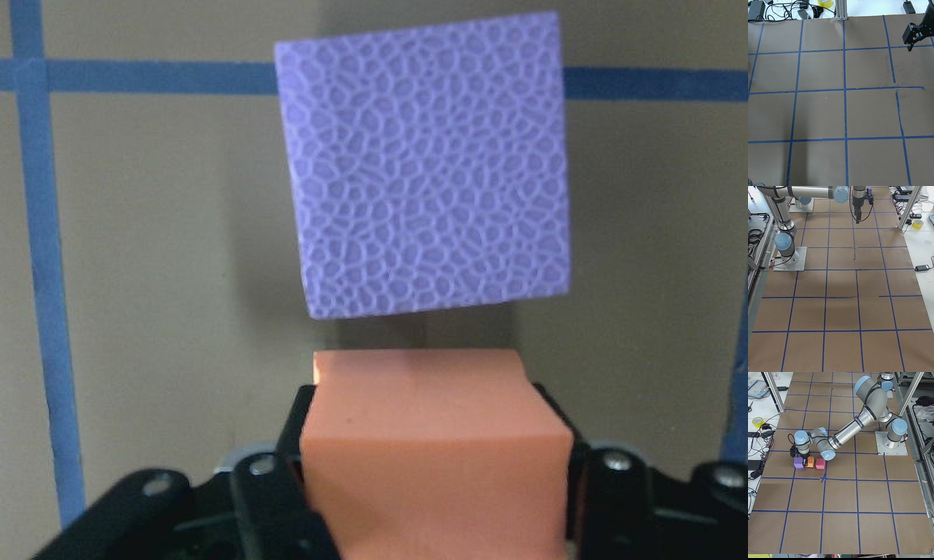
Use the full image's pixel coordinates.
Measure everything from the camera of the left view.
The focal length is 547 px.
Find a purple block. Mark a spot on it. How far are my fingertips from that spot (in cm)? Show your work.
Where the fingertips would meet: at (422, 410), depth ≈ 15.9 cm
Purple block: at (426, 162), depth ≈ 11.4 cm
Ahead = object depth − fingertip depth = 11.4 − 15.9 = -4.5 cm
Right of the fingertips ≈ -0.2 cm
Down from the fingertips ≈ -6.3 cm
Straight-line distance = √(ahead² + right² + down²) = √((-4.5)² + (-0.2)² + (-6.3)²) = 7.7 cm
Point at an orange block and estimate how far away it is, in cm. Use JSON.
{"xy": [433, 439], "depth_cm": 11.1}
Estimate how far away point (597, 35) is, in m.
0.169
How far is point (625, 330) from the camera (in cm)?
18.8
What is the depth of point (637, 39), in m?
0.170
